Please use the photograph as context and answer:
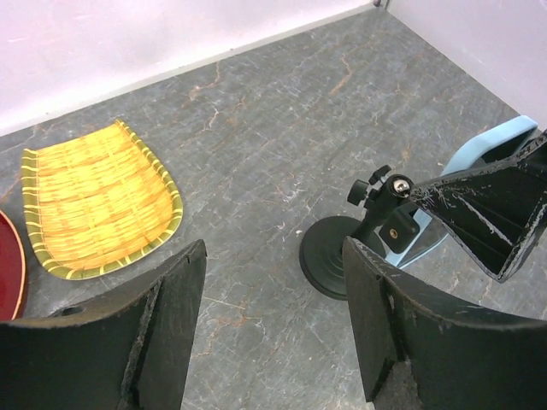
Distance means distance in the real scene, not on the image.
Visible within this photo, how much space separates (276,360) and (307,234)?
15.5cm

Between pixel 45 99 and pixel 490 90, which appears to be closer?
pixel 45 99

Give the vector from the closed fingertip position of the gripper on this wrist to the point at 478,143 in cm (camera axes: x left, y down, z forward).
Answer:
(-12.2, -5.7, 5.1)

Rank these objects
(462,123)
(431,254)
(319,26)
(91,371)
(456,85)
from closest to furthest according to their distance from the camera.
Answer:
1. (91,371)
2. (431,254)
3. (462,123)
4. (456,85)
5. (319,26)

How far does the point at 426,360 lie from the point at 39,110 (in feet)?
2.01

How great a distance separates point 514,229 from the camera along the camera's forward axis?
17.1 centimetres

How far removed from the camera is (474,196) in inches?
7.36

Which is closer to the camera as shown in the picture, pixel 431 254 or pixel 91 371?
pixel 91 371

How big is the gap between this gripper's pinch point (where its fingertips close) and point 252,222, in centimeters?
30.2

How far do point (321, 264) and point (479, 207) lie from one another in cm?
24.3

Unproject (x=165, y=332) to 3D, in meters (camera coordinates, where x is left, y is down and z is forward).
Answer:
(0.033, 0.036, 0.096)

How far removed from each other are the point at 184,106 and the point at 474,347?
1.809 ft

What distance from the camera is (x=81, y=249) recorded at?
39.1cm

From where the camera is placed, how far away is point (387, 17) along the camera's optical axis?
731 millimetres

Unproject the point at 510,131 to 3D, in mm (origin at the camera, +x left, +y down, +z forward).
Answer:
(-145, -47, 207)

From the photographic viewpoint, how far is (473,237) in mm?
195

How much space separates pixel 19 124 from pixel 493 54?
0.83 m

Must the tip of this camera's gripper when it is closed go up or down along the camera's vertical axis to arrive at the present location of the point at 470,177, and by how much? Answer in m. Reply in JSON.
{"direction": "up", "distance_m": 0.035}

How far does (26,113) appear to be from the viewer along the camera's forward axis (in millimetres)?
497

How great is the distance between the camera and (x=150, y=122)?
51.5 centimetres

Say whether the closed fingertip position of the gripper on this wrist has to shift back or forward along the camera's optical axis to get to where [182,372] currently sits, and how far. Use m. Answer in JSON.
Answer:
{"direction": "back", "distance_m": 0.036}

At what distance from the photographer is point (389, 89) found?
2.012 feet

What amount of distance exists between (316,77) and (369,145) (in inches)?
6.74

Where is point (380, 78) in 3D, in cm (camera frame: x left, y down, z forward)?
(-19.2, -24.1, 62.6)

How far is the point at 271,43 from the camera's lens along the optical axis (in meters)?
0.64

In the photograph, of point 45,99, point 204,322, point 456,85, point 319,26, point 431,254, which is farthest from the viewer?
point 319,26
